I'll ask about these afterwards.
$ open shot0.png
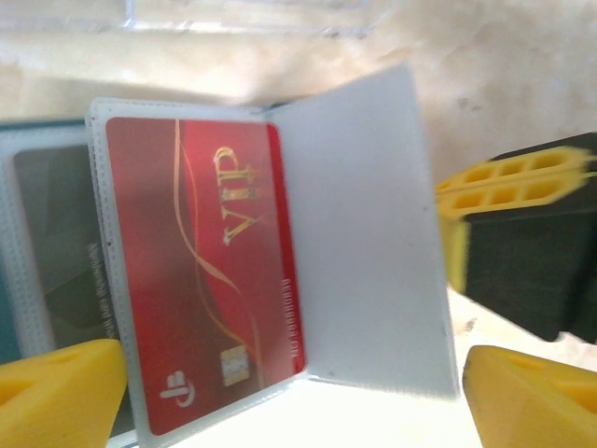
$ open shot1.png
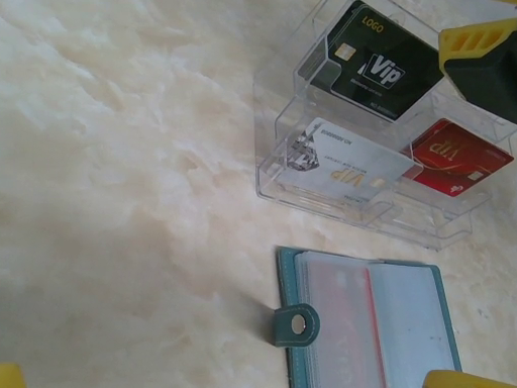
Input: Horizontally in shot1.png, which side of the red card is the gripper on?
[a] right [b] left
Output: b
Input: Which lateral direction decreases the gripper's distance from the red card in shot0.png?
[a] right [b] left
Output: b
